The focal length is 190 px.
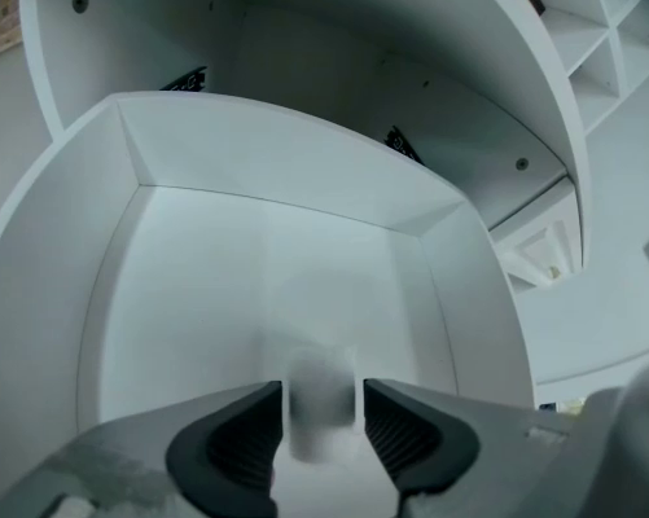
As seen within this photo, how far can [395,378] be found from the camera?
0.460 feet

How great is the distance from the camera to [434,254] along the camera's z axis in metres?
0.219

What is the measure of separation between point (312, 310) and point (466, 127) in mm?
307

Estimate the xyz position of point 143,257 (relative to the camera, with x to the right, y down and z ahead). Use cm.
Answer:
(-12.5, -0.4, 10.6)

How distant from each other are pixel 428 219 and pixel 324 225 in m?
0.125

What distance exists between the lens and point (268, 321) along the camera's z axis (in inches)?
4.86

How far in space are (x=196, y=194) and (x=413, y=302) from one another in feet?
0.747

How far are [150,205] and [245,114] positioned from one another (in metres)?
0.103

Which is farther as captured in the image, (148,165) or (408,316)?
(408,316)

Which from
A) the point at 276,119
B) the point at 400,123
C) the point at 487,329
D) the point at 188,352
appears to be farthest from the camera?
the point at 400,123

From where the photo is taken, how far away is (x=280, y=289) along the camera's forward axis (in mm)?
138

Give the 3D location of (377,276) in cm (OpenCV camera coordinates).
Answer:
(5.1, 1.6, 18.3)

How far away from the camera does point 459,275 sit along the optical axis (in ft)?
0.610

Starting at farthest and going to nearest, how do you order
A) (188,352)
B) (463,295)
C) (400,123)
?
1. (400,123)
2. (463,295)
3. (188,352)

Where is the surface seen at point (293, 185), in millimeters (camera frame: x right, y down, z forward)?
(-26, -63, 163)

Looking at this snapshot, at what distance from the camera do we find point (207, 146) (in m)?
0.120

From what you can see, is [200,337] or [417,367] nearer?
[200,337]

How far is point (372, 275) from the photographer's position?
0.594ft

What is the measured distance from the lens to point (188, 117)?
98 mm

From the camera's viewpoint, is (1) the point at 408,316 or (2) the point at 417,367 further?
(1) the point at 408,316

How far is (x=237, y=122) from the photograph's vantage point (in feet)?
0.363

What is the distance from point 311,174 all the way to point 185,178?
0.342 ft

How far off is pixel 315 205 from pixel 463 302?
7.05 inches
